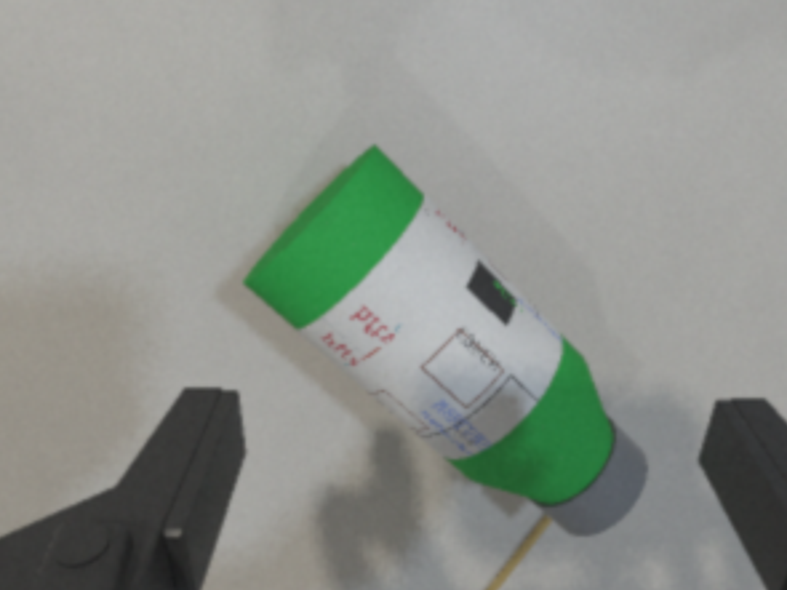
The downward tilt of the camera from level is 75°.
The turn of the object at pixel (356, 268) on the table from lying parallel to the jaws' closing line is 43°.
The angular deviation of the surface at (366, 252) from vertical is 80°.
